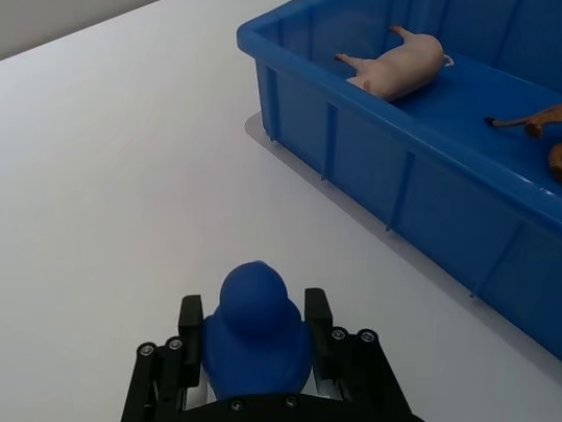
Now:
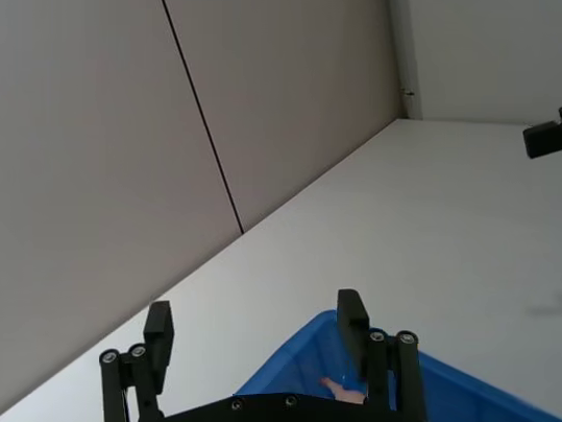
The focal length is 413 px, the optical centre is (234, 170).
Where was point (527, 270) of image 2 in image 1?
out of view
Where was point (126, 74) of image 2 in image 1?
out of view
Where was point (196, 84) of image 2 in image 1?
out of view
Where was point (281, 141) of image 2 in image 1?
out of view
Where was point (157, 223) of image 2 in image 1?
out of view
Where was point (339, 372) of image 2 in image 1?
[422, 26]
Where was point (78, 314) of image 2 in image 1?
out of view
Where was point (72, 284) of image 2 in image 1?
out of view
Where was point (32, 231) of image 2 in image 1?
out of view
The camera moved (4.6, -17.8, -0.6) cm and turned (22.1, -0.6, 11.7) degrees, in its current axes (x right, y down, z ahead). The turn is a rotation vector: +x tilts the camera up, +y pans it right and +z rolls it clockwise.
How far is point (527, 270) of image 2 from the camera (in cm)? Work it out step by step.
Same point in image 1: out of view, so can't triangulate
Depth by eye ≈ 39.6 cm
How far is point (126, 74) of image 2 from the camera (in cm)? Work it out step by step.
Same point in image 1: out of view, so can't triangulate
Depth by eye ≈ 46.8 cm
